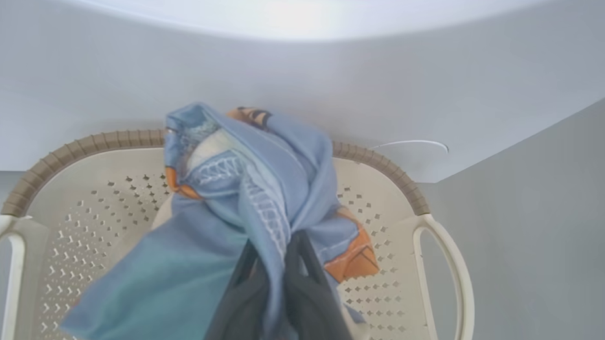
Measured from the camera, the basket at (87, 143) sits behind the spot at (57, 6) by 2.7 inches.
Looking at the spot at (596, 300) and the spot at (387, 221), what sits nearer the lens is the spot at (387, 221).
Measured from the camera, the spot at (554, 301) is 16.6 inches away.
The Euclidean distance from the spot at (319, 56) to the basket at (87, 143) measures 6.3 inches.
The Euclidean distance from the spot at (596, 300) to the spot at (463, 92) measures 17.2 inches.
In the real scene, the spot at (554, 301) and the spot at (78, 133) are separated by 22.7 inches, point to point.
